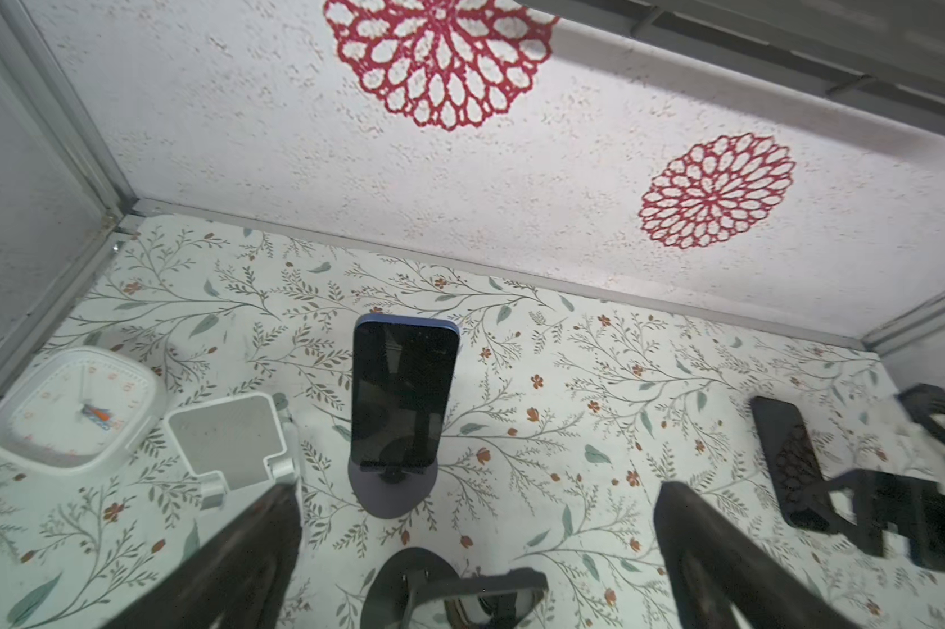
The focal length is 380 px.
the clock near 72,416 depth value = 30.8 cm
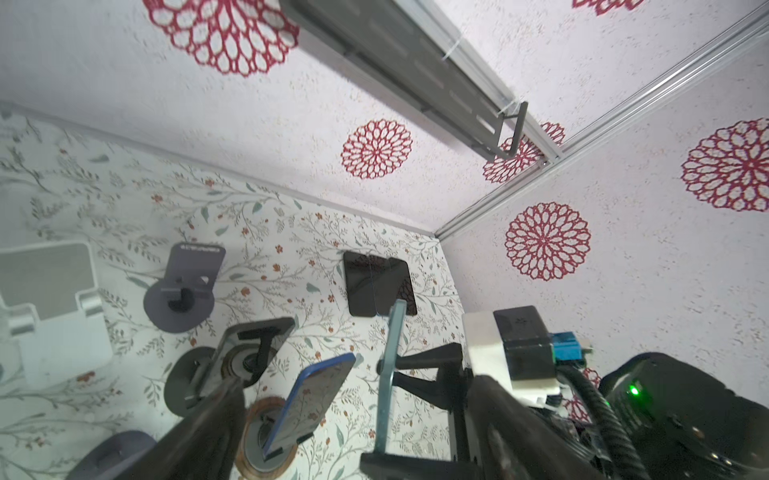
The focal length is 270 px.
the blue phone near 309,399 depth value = 28.6 cm
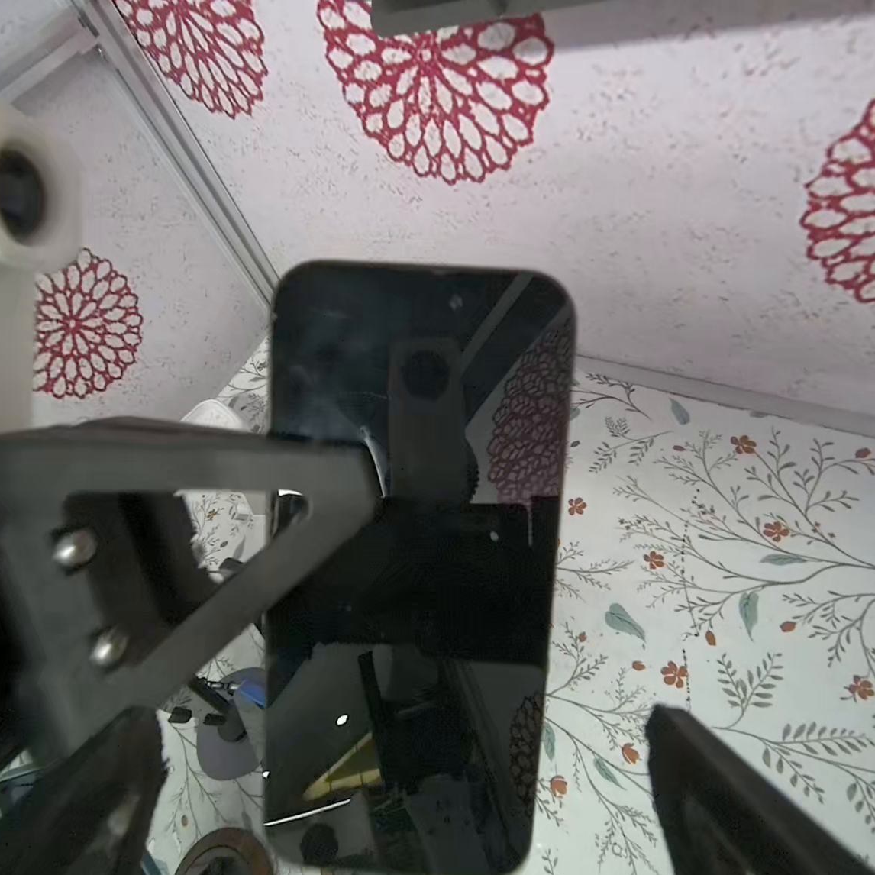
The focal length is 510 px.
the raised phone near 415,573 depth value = 12.9 cm
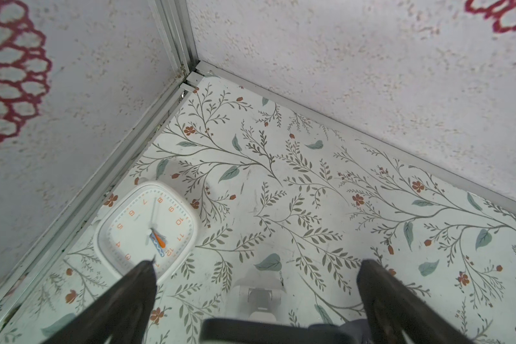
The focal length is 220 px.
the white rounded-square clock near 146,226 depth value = 23.5 cm
